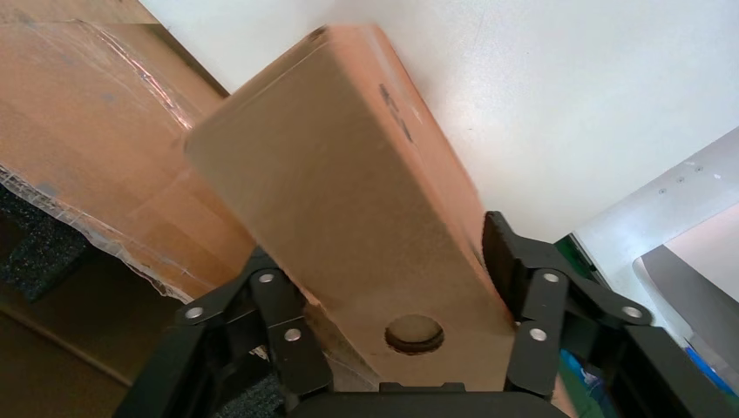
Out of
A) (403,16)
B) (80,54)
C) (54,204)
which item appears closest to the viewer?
(54,204)

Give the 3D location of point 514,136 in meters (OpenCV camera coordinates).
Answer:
(0.134, -0.072, 0.351)

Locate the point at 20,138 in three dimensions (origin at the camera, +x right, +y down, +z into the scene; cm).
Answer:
(-13.9, -3.0, 15.0)

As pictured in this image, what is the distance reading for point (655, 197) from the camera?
0.768 m

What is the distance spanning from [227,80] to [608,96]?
0.330 meters

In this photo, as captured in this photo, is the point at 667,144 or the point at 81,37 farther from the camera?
the point at 667,144

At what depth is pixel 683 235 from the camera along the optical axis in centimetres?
80.1

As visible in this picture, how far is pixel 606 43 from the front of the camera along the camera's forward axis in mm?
311

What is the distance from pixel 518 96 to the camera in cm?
33.2

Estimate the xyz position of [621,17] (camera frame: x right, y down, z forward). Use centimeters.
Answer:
(20.2, -15.8, 30.2)

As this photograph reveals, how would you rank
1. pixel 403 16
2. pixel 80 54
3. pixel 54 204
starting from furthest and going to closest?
pixel 403 16 → pixel 80 54 → pixel 54 204

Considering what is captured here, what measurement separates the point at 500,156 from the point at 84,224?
0.323 metres

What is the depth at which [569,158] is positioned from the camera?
14.32 inches

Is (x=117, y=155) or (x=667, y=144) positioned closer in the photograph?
(x=117, y=155)

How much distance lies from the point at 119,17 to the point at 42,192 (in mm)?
177

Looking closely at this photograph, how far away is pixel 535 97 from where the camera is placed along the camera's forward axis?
13.11 inches

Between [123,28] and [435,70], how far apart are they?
0.759 ft

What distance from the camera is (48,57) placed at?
0.612 ft

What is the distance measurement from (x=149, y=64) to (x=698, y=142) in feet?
1.552

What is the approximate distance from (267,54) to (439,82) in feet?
0.474

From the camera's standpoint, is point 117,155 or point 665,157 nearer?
point 117,155

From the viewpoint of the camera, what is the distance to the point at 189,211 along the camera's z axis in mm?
206

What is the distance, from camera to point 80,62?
0.203 meters
